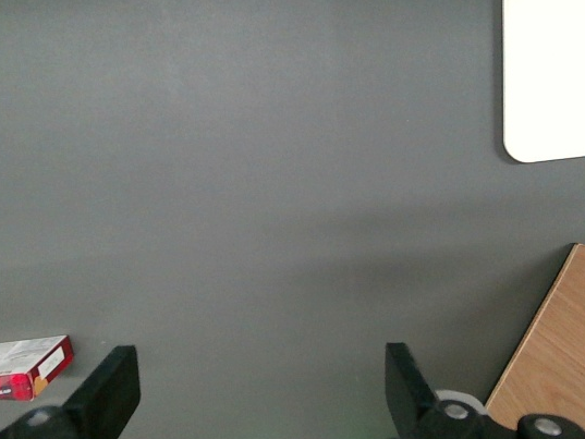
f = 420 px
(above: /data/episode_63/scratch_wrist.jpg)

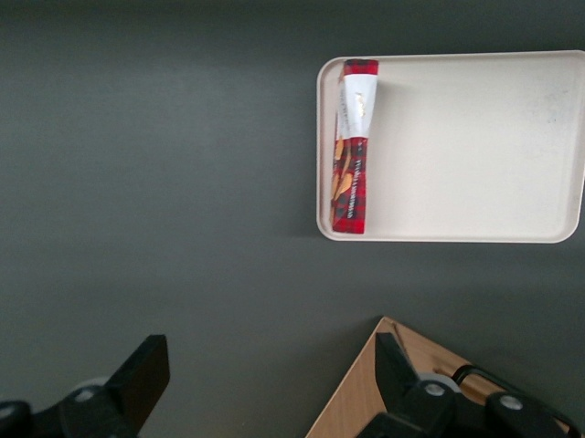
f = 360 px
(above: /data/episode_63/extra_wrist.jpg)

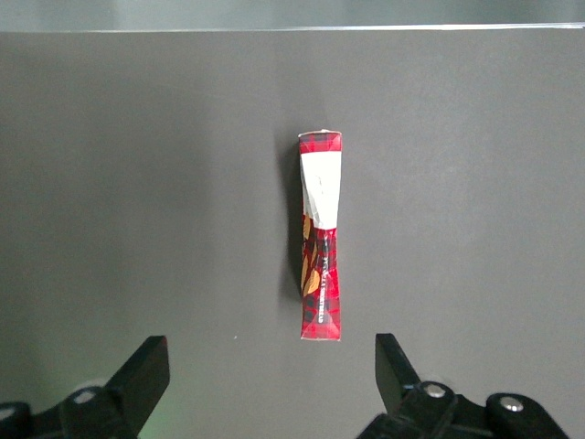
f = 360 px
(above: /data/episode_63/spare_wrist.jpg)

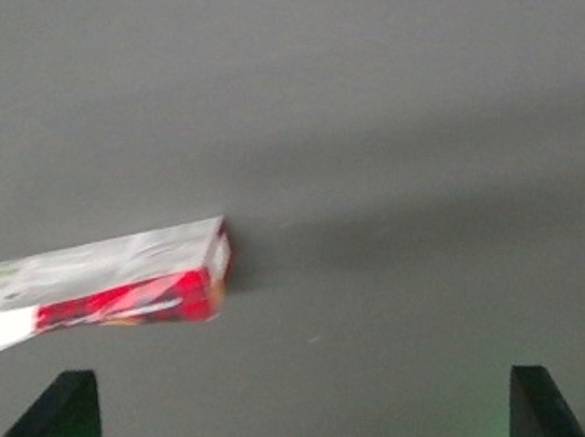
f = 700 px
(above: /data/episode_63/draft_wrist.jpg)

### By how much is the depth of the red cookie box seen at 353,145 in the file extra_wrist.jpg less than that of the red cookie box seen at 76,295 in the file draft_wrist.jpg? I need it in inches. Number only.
3.0

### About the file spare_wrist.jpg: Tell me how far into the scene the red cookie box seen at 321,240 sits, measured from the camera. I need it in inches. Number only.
13.5

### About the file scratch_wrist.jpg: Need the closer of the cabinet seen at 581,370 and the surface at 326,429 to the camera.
cabinet seen at 581,370

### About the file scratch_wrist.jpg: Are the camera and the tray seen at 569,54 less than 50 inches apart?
yes

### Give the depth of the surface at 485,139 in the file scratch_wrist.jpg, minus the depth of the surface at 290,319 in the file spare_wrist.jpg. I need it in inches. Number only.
3.5

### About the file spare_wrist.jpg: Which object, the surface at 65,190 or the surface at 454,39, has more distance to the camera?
surface at 65,190

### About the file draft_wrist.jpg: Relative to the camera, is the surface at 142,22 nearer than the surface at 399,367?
yes

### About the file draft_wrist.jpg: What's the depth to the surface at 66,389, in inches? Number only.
5.6

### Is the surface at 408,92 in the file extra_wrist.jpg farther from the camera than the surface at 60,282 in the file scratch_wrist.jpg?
no

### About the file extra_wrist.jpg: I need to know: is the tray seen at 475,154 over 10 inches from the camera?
yes

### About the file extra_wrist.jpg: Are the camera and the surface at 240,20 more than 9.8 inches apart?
yes

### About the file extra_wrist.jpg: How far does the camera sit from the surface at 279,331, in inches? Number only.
23.1

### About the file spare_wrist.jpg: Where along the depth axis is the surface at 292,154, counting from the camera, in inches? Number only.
17.3

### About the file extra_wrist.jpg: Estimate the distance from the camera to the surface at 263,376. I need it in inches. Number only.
23.8

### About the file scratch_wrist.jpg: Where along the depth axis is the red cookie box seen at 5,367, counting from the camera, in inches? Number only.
22.1

